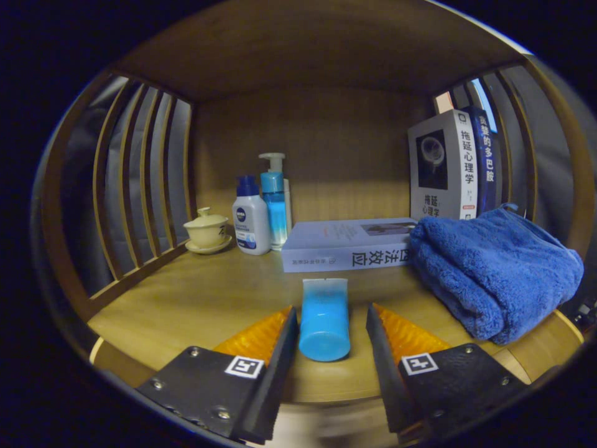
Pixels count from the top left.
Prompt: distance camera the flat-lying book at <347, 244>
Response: 24.3 cm

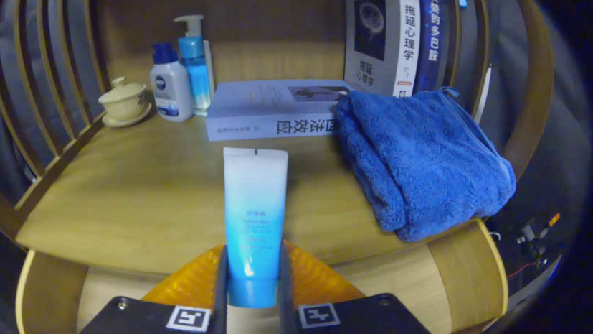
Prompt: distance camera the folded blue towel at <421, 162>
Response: 16.0 cm

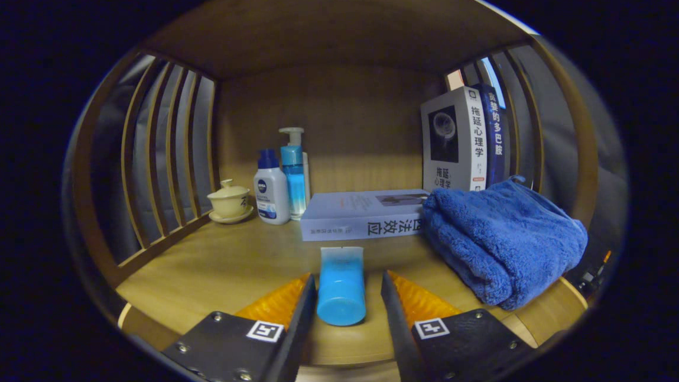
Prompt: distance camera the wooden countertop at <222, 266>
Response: 17.0 cm

